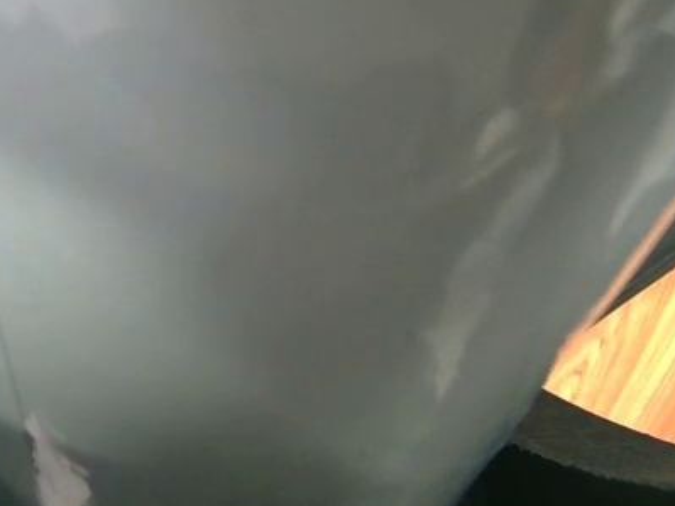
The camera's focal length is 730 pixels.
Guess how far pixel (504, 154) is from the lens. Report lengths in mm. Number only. 51
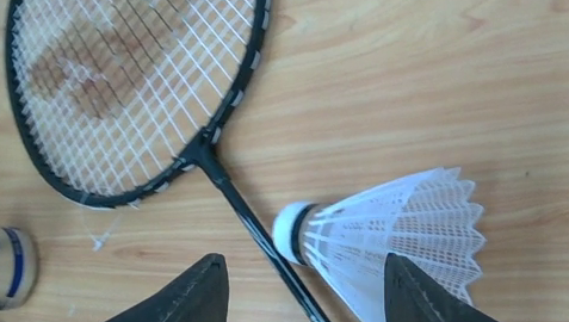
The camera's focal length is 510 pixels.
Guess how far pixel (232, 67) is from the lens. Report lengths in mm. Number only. 264
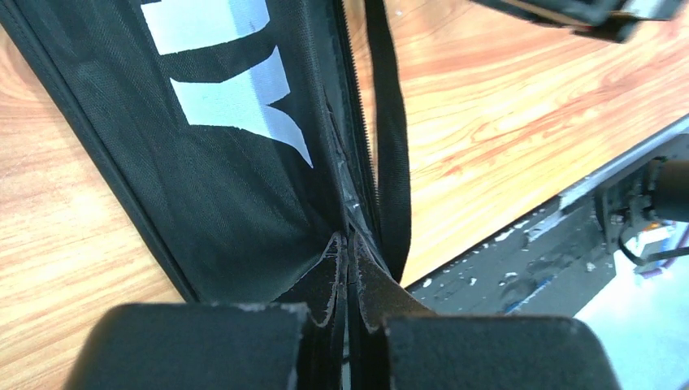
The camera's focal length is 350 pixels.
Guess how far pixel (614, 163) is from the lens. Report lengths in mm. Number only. 342
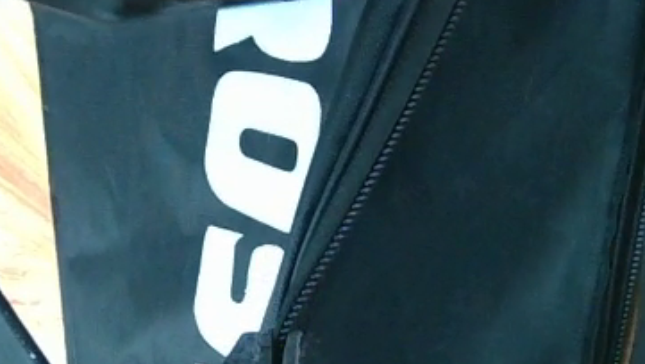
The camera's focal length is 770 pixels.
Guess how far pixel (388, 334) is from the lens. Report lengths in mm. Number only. 220
